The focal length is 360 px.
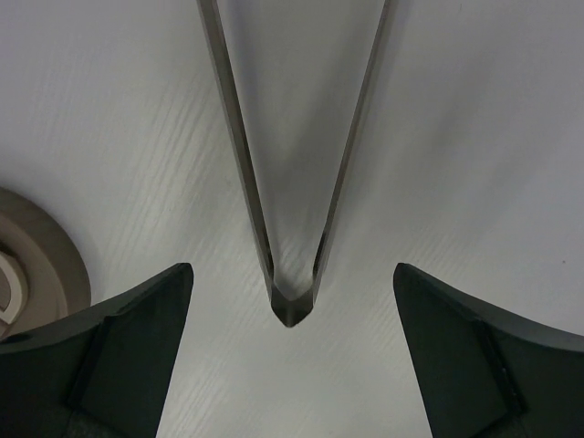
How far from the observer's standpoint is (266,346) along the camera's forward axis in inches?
8.34

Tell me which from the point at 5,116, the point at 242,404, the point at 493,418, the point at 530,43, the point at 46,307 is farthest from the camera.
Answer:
the point at 242,404

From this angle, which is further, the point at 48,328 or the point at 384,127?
the point at 384,127

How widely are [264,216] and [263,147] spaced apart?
0.035 meters

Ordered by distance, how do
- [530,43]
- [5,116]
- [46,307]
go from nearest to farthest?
[530,43] < [5,116] < [46,307]

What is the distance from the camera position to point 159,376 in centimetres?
11.3

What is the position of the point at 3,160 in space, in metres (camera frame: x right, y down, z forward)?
(-0.150, -0.032, 0.181)

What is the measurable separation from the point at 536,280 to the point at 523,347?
0.153 m

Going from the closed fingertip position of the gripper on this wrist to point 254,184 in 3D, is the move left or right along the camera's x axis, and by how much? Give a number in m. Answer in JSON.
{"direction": "left", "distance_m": 0.019}

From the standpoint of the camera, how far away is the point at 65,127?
0.573 feet

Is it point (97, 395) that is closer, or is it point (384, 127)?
point (97, 395)

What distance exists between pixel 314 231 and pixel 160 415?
4.21 inches

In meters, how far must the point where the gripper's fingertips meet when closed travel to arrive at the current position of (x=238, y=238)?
0.051

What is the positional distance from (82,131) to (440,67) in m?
0.172

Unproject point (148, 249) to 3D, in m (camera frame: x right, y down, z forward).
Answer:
(-0.081, 0.015, 0.195)

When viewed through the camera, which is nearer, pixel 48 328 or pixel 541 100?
pixel 48 328

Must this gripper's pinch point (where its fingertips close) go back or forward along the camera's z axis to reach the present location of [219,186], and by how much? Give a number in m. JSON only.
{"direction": "forward", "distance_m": 0.032}

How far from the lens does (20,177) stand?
0.604 ft

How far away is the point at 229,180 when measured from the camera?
0.180m

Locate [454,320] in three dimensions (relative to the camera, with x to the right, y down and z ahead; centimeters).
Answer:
(4.1, 2.5, 9.2)

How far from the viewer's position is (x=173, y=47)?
16.0cm

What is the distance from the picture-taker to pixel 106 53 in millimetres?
162

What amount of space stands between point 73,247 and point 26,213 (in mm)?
28

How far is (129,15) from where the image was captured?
0.514 ft

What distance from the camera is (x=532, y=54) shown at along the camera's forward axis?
6.10 inches

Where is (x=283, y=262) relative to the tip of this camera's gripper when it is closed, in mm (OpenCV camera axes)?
(-5, 2, 44)

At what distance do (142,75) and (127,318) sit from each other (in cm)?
12.2
